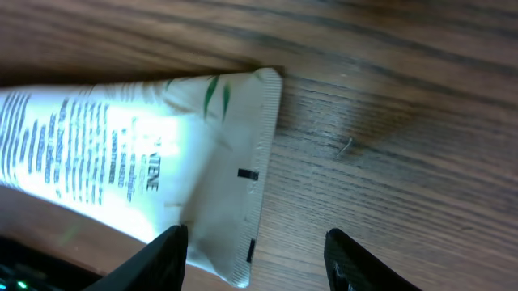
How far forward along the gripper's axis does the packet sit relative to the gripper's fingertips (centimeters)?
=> About 1.5 centimeters along the axis.
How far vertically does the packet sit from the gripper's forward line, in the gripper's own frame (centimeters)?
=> Moving 2.7 centimeters up aligns it.
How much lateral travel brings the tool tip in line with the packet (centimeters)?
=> My estimate is 4.3 centimeters to the left.
